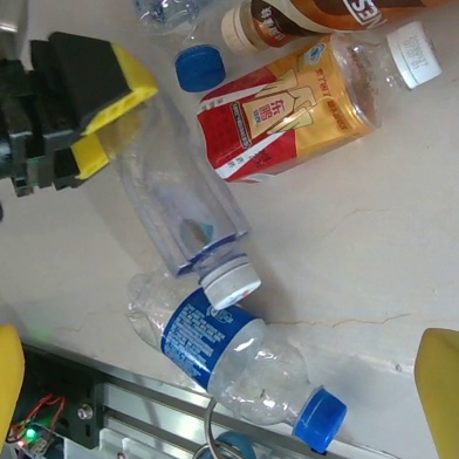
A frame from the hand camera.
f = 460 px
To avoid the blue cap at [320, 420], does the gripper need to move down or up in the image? up
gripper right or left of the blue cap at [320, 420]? left
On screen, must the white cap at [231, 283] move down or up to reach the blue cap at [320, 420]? down
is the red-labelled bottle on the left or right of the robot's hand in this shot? right
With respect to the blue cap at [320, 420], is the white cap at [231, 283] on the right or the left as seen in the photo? left
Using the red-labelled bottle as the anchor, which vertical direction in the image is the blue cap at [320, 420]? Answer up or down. down
